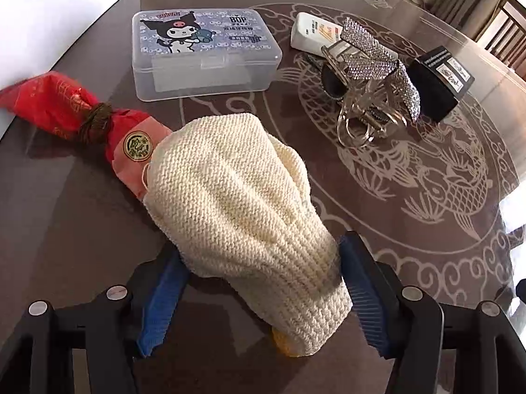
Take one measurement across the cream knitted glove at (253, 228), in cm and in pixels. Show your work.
Real size ≈ 5.3 cm
Opposite edges: (212, 276), (305, 170)
Apparent size = sqrt((305 - 212)^2 + (276 - 170)^2) = 141 px
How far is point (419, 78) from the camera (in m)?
0.225
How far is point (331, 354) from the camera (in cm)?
11.0
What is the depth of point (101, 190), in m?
0.124
